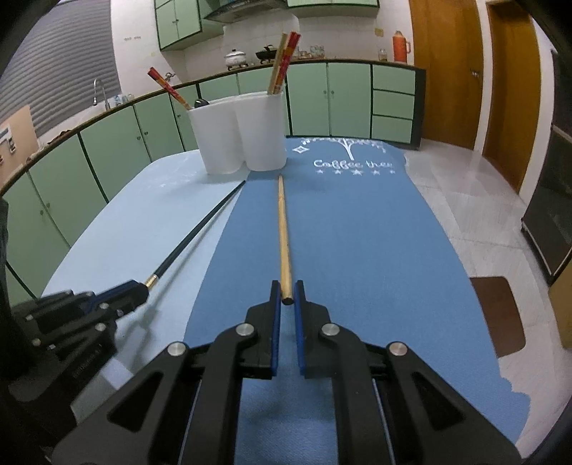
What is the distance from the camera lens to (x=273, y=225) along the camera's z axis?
0.24 meters

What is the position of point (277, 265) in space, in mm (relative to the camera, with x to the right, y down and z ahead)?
(-8, 28, 194)

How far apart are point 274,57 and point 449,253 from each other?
226.8 centimetres

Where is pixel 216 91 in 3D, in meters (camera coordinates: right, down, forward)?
(-0.697, -1.411, 1.761)

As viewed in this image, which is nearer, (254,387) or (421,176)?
(254,387)

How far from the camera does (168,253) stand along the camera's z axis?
0.22m

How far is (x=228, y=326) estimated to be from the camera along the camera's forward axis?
152 millimetres

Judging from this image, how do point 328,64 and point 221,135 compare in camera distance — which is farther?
point 328,64

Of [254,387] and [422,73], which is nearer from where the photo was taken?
[254,387]

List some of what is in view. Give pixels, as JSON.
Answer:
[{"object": "wooden chopstick", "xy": [282, 229]}]

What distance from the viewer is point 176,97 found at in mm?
251

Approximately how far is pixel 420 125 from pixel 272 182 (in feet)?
6.11

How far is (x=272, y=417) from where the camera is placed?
0.328 ft

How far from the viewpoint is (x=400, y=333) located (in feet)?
0.43

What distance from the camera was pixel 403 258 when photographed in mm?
184

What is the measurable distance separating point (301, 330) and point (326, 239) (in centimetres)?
13.8

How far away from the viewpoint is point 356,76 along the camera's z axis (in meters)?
1.38

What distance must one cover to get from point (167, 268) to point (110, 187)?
1.52m
